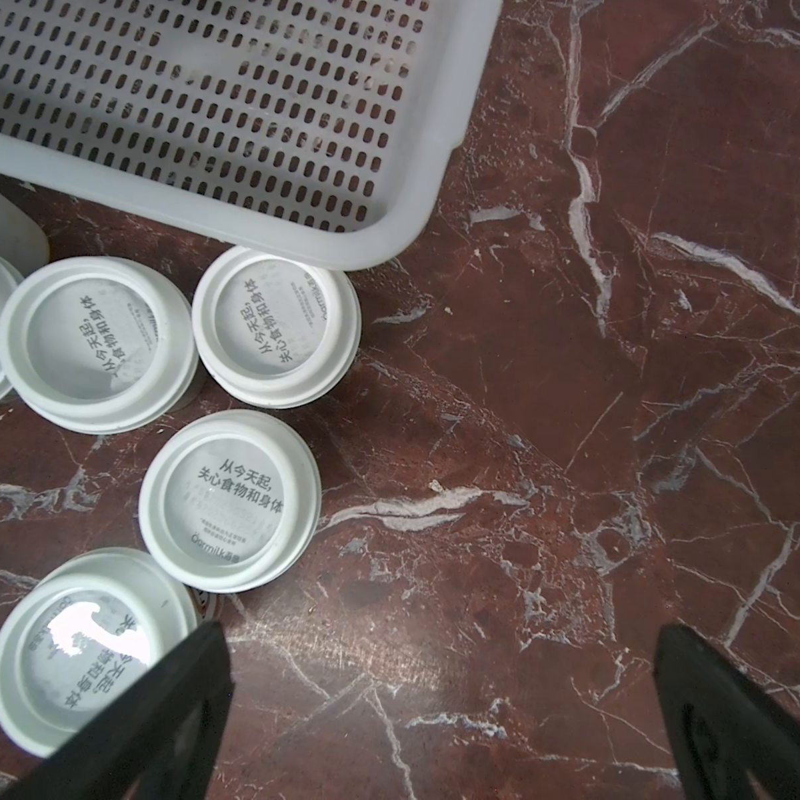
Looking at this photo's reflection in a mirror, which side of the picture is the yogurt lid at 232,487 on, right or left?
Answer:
Right.
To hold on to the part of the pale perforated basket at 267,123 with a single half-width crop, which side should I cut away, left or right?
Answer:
Right.
